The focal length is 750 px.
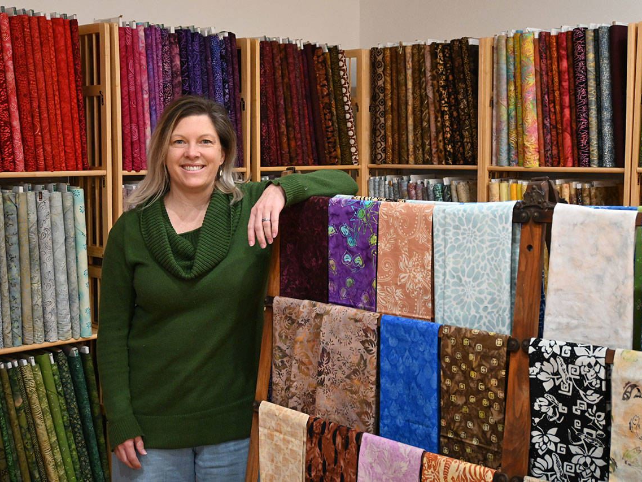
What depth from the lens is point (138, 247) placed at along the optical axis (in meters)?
1.76

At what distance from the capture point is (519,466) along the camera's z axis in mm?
1259

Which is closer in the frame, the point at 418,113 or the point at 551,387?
the point at 551,387

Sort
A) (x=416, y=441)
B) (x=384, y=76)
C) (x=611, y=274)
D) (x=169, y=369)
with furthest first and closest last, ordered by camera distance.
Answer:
(x=384, y=76) > (x=169, y=369) > (x=416, y=441) > (x=611, y=274)

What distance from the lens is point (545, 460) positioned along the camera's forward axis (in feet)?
4.07

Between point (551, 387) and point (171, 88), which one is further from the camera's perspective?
point (171, 88)

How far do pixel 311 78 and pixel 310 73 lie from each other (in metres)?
0.02

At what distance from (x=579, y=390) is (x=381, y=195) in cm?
252

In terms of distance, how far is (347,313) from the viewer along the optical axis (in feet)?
4.88

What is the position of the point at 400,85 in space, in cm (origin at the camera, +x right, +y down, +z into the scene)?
(37, -74, 357)

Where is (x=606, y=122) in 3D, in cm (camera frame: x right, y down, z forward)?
(109, -45, 290)

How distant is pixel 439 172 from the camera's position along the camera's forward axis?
12.6ft

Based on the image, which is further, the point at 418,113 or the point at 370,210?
the point at 418,113

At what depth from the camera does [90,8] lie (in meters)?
3.27

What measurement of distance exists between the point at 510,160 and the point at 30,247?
195 cm

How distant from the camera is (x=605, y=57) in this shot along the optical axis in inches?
113

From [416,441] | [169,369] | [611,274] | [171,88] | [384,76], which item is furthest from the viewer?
[384,76]

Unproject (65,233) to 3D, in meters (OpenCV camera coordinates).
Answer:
(-0.94, -0.03, 2.76)

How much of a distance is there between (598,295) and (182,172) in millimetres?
965

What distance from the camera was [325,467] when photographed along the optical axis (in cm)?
151

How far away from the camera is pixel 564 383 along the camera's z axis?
1211 millimetres

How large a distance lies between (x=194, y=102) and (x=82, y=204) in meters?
1.15

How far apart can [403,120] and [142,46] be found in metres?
1.29
